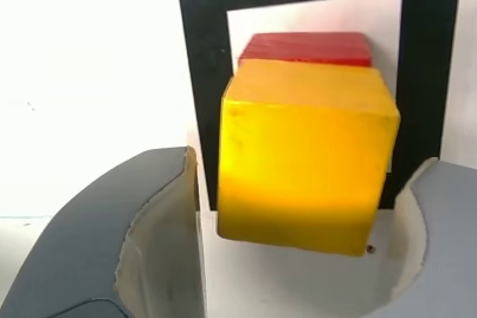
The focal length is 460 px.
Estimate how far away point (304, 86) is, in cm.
11.5
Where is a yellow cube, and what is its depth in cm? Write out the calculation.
Position in the image: (308, 129)
Edges: (220, 145), (387, 164)
Span in pixels = sqrt((387 - 220)^2 + (164 - 145)^2) = 168 px
Actual span: about 3.8 cm
Distance = focal length * actual span / span in pixels = 460 * 3.8 / 168 = 10.4 cm
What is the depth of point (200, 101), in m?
0.19
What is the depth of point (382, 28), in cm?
16.5
